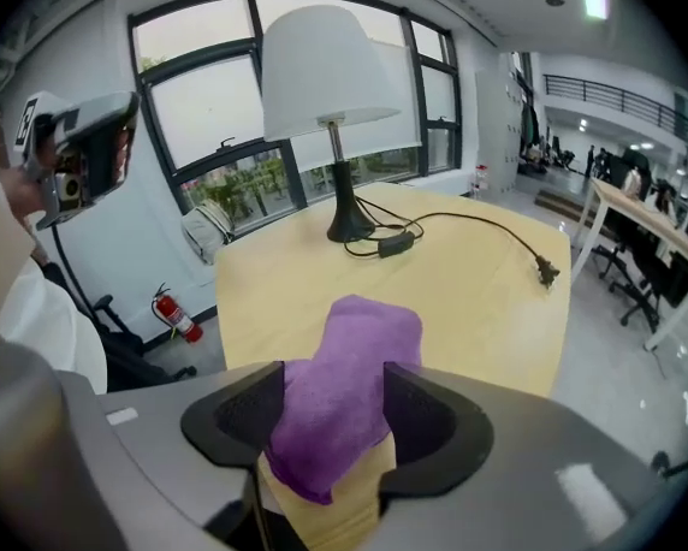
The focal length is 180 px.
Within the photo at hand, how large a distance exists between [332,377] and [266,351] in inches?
4.02

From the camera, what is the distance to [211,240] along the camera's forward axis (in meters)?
1.053

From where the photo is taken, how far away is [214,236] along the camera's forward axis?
1.065 meters

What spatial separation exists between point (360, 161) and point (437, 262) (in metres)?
1.847

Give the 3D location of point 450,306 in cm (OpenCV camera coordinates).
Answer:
(11.9, 3.4, 18.7)

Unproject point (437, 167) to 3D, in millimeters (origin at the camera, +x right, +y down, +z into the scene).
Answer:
(1378, -1568, 2287)

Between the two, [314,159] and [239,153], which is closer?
[239,153]

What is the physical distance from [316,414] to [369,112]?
0.309 metres

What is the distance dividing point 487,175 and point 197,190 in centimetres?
339.2

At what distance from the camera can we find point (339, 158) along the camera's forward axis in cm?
26.8

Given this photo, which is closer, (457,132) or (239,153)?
(239,153)

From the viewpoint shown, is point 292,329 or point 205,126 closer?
point 292,329

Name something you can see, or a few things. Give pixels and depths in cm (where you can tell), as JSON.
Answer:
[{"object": "cloth", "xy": [349, 380], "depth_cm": 11.1}, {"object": "lamp", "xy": [324, 67]}]

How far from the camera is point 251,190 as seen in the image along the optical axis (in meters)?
1.330

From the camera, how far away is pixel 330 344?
138mm

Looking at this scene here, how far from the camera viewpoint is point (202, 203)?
3.395 ft

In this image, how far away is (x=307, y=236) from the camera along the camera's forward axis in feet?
1.230

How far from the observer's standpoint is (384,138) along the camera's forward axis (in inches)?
64.89
